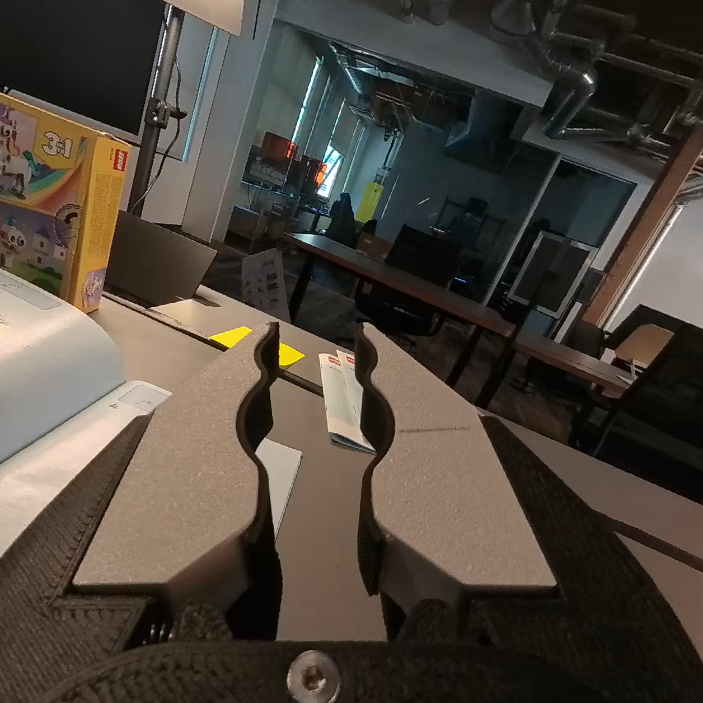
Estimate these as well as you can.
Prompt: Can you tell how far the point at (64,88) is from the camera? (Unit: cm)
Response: 162 centimetres from the camera.

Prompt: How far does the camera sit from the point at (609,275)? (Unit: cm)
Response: It's 470 centimetres away.

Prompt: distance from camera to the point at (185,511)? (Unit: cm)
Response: About 7 centimetres.

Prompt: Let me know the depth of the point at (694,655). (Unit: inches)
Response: The point at (694,655) sits about 2 inches away.

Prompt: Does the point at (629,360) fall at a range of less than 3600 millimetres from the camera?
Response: Yes.

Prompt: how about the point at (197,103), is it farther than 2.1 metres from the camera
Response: Yes.

